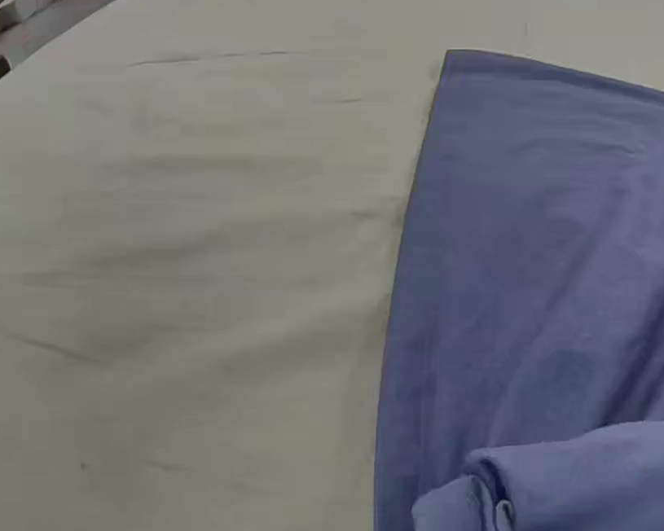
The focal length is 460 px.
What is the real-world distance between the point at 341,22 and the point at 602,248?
410 millimetres

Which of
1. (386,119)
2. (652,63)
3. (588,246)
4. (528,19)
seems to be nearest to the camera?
(588,246)

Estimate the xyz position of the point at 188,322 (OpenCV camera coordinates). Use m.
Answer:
(-0.073, 0.025, 0.230)

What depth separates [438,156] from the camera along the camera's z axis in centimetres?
28.4

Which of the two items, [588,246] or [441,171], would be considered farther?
[441,171]

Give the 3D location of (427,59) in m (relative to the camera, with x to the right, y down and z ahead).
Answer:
(0.073, -0.187, 0.392)

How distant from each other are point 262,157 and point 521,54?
0.850ft

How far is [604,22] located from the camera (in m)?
0.478

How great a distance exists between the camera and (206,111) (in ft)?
1.231

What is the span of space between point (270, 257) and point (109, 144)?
0.762 feet

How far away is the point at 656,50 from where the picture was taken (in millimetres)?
414

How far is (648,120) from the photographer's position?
0.975 feet

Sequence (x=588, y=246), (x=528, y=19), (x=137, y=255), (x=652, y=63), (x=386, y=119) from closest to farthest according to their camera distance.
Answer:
(x=588, y=246) < (x=137, y=255) < (x=386, y=119) < (x=652, y=63) < (x=528, y=19)

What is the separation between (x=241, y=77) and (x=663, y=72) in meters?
0.410

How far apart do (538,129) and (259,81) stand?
0.794ft

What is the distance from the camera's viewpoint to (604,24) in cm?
47.1

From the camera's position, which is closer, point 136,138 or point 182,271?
point 182,271

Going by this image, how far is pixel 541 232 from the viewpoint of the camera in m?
0.228

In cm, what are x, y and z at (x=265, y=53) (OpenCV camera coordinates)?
(-7.9, -21.3, 45.1)

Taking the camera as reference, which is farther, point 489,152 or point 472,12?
point 472,12

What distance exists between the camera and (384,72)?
0.378 m

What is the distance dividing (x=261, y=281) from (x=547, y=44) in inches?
14.99

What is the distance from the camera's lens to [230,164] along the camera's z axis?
1.020ft
